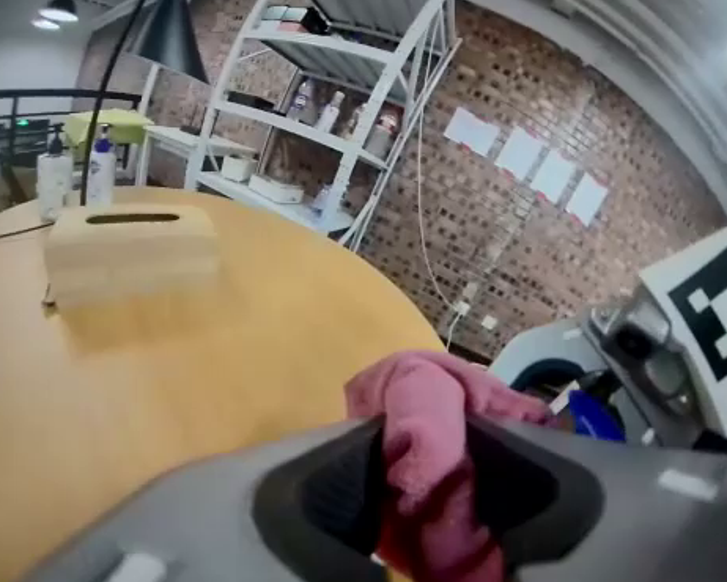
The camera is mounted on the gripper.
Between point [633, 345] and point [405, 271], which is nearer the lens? point [633, 345]
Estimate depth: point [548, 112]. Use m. 0.960
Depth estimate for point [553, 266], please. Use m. 1.255
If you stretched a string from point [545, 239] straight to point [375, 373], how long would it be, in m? 1.641
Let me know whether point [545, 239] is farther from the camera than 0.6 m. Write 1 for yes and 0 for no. 1
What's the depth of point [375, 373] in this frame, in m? 0.110
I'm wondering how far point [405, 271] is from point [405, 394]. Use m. 1.555
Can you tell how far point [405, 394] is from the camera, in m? 0.090
